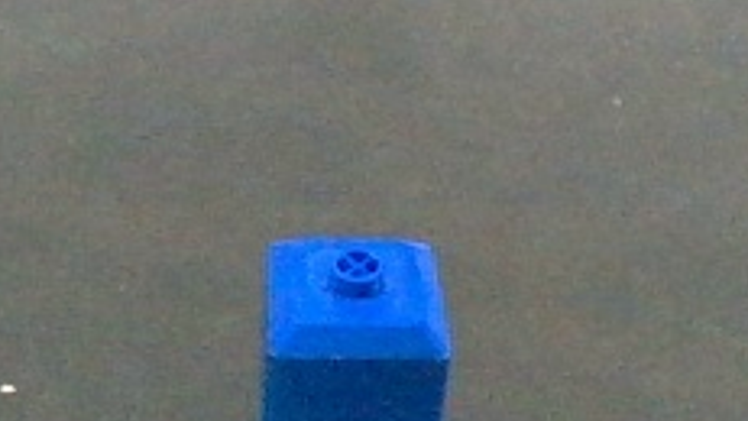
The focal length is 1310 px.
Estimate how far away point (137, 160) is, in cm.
51.2
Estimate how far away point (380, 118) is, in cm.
54.8
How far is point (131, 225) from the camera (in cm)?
47.4
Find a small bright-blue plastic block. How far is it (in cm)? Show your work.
Position in the image: (357, 396)
Edge pixels: (263, 393), (448, 393)
Apparent size = 448 − 263 = 185 px
Physical size ≈ 4.5 cm
Depth = focal length × physical size ÷ apparent size = 1310 × 4.5 ÷ 185 = 31.9 cm
